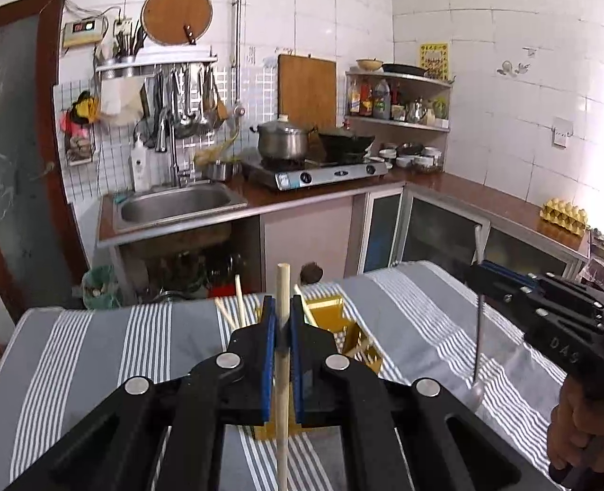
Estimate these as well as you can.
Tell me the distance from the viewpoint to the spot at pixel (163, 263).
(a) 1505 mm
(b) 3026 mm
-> a
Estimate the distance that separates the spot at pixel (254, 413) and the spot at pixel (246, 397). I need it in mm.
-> 5 mm
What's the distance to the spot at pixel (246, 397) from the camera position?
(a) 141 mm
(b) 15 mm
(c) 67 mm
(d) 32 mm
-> c
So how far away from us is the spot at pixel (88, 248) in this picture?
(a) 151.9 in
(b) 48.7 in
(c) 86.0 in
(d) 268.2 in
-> b
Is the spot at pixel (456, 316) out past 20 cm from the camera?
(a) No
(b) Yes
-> b
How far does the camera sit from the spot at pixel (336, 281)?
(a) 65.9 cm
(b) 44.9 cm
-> a
